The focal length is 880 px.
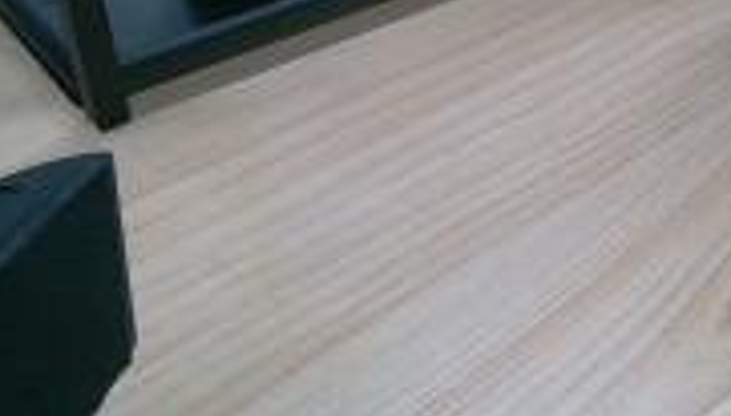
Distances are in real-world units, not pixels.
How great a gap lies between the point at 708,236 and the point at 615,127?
5.2 cm

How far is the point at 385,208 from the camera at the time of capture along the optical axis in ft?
0.783

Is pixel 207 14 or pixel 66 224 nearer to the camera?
pixel 66 224

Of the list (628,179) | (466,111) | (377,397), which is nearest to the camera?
(377,397)

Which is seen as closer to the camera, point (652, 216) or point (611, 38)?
point (652, 216)

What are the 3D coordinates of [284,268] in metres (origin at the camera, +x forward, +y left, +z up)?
(0.222, 0.019, -0.015)

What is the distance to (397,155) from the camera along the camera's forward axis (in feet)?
0.839

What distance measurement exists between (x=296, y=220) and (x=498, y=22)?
12.5 centimetres

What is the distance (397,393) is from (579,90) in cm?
13.3

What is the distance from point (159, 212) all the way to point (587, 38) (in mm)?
161

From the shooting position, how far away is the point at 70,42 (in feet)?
0.818

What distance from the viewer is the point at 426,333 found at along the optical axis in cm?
20.6

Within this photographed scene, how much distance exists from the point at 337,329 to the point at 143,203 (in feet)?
0.227

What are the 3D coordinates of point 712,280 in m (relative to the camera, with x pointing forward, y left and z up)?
(0.216, -0.088, -0.018)

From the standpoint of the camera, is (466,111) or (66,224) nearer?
(66,224)

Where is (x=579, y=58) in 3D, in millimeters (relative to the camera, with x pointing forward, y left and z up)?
(295, -74, 52)

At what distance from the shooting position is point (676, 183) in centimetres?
24.4

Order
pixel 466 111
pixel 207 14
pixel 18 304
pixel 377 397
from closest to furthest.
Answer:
pixel 18 304 < pixel 377 397 < pixel 466 111 < pixel 207 14

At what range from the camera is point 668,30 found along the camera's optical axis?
0.309 meters

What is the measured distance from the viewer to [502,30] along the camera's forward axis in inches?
12.16

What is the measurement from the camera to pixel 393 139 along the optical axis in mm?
261

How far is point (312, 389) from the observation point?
194 millimetres

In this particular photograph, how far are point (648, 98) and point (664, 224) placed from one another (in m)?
0.061
